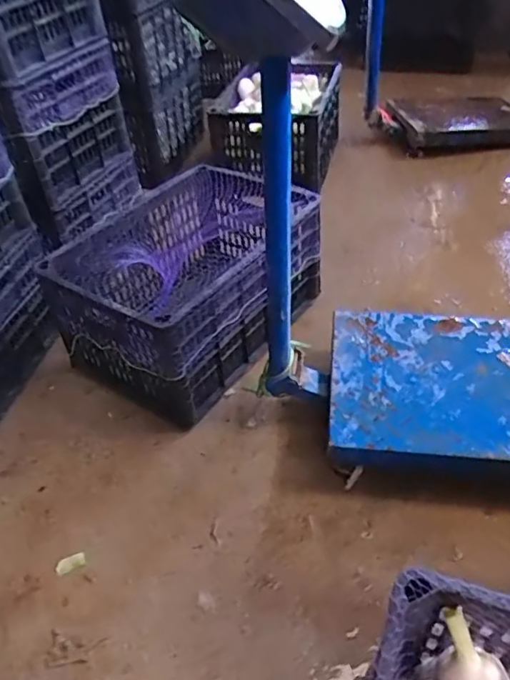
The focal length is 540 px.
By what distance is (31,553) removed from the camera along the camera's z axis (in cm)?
77.4

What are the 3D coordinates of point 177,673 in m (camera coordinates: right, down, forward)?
(-0.092, 0.395, 0.643)

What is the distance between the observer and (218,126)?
1.416 meters

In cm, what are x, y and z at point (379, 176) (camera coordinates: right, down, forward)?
(37.5, -49.3, 163.2)

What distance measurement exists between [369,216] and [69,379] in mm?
914

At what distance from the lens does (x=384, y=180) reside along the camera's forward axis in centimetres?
162.5

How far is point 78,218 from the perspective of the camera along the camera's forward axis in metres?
1.140

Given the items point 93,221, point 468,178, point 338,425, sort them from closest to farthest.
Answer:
point 338,425 < point 93,221 < point 468,178

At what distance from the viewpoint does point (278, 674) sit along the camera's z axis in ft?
2.096

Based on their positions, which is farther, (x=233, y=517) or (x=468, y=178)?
(x=468, y=178)

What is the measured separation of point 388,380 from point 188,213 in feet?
1.818

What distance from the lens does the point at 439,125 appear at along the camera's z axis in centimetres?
169.6

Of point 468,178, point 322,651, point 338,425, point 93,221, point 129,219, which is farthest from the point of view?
point 468,178

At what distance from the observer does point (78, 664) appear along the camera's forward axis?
0.662m

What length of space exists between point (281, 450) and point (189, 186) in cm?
57.9

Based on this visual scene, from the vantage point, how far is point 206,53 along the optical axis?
168.3 cm

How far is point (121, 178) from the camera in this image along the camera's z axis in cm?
123.4

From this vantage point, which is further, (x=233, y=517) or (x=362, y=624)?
(x=233, y=517)

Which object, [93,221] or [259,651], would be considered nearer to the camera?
[259,651]

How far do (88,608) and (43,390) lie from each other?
43.2cm

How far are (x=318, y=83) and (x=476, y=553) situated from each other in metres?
1.297

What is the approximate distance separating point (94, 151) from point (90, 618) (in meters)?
0.874

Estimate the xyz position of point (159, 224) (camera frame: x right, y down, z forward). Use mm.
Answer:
(-190, -230, 1081)
